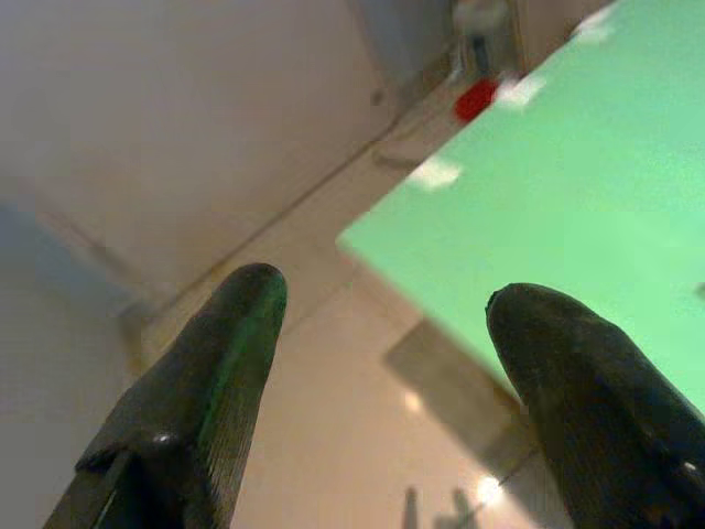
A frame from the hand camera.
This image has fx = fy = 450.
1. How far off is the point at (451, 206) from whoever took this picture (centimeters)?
The camera is 40.2 centimeters from the point at (451, 206).
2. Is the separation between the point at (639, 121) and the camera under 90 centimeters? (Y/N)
Y
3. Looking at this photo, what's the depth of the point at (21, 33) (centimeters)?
Its depth is about 78.3 centimeters.
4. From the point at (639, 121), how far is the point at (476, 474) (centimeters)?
60.2 centimeters
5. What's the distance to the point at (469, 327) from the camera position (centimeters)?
Looks like 32.2 centimeters.
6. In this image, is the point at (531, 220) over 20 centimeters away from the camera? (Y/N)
Y
